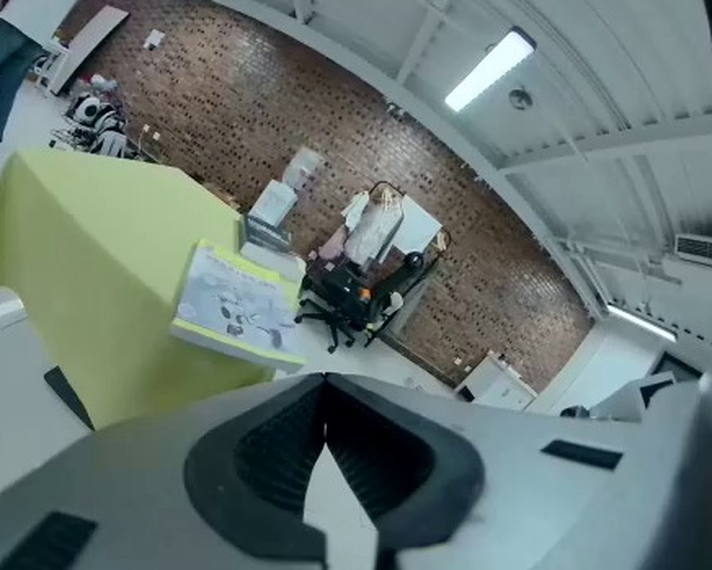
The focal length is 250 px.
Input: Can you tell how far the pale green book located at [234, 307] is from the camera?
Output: I'd estimate 34.5 cm.
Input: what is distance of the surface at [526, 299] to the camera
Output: Its depth is about 341.8 cm.
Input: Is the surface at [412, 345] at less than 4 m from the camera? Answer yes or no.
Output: yes
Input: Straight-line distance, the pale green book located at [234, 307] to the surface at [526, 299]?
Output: Roughly 412.4 cm in a straight line.
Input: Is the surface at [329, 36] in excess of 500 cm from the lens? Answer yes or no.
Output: no
